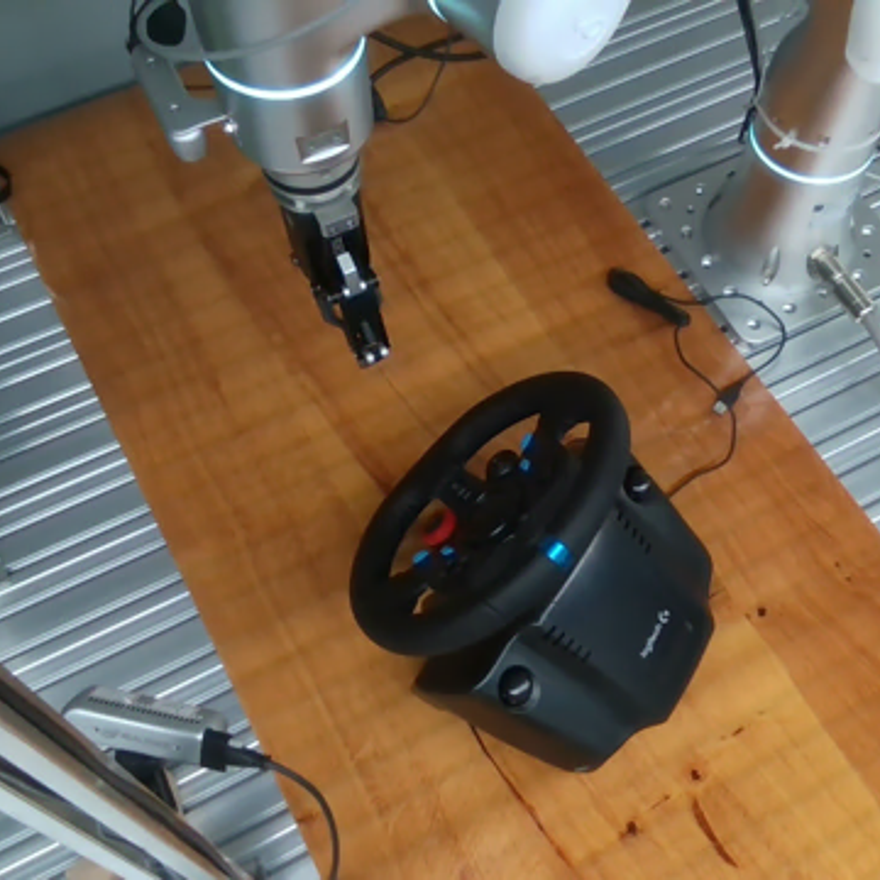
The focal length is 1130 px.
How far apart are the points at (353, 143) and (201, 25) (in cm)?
12.6
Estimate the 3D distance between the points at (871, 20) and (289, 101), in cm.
48.3
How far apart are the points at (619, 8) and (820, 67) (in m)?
0.382
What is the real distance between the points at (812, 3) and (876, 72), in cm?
8.1
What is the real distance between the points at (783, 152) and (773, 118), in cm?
3.5
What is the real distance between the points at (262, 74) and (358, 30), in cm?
6.7
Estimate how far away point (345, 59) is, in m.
0.687
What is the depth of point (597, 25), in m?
0.650
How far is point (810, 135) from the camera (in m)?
1.033
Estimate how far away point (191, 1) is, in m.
0.641
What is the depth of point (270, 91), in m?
0.678
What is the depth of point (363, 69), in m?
0.723
